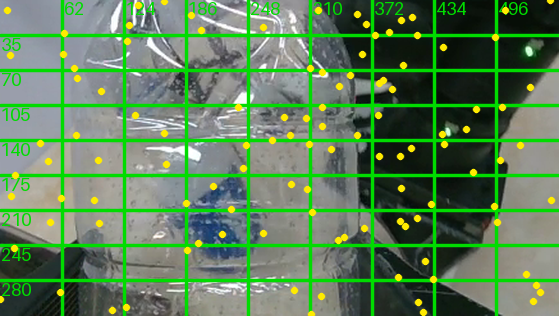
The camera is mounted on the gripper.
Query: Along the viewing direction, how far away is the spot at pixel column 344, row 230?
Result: 11 centimetres
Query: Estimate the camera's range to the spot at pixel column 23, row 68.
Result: 67 centimetres
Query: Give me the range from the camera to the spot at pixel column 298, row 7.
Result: 11 centimetres
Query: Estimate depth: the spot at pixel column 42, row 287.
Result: 10 centimetres
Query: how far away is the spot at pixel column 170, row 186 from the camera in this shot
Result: 9 centimetres
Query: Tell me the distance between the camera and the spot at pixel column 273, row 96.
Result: 10 centimetres
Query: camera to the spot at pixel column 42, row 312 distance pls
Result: 9 centimetres
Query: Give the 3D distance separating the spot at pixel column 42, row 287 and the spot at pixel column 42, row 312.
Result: 1 centimetre
